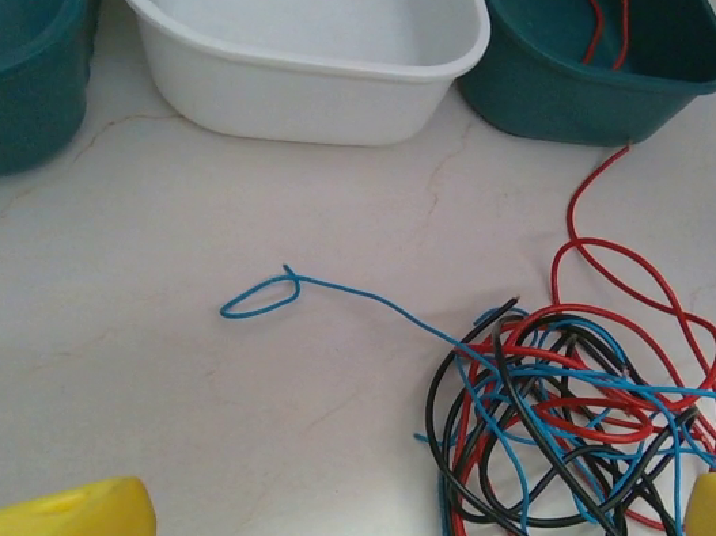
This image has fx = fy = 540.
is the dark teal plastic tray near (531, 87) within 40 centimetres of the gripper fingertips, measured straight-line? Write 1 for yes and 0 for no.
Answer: 1
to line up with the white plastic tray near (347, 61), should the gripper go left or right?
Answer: left
